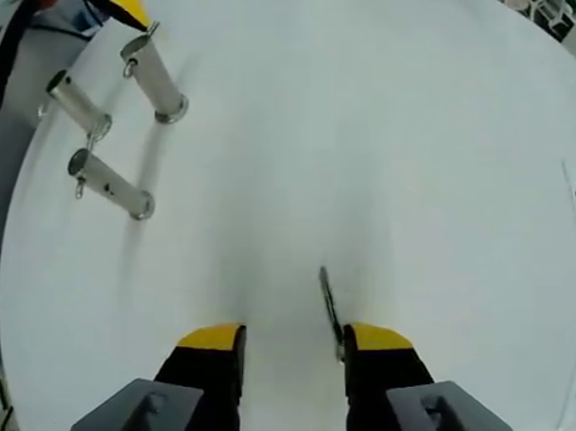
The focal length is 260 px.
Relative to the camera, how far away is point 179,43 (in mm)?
188

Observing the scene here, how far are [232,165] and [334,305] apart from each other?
97 mm

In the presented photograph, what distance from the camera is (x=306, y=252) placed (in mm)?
133

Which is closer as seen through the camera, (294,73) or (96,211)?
(96,211)

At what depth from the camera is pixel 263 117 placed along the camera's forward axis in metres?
0.158

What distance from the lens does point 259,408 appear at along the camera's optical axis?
109mm

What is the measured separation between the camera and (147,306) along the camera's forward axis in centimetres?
12.5

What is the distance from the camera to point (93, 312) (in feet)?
0.403

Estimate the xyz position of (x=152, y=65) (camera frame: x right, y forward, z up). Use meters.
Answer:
(-0.076, 0.113, 0.084)

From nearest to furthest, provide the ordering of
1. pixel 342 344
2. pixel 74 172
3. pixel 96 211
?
pixel 74 172 → pixel 342 344 → pixel 96 211

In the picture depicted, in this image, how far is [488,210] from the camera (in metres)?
0.138

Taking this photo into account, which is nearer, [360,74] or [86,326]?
[86,326]

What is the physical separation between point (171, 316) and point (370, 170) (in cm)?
14.1

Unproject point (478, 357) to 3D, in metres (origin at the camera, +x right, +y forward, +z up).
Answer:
(0.119, 0.111, -0.090)

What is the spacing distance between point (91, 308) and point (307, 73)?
222 millimetres

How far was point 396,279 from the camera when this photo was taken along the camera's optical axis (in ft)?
0.420

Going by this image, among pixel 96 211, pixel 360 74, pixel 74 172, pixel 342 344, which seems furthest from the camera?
pixel 360 74

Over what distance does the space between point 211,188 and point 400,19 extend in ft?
0.857

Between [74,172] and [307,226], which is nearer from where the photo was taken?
[74,172]

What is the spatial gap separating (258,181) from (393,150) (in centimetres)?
8.6

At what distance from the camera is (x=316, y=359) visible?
0.385 feet

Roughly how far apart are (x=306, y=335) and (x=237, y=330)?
0.126 feet

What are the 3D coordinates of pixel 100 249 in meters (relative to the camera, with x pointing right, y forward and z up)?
(-0.121, 0.134, -0.023)
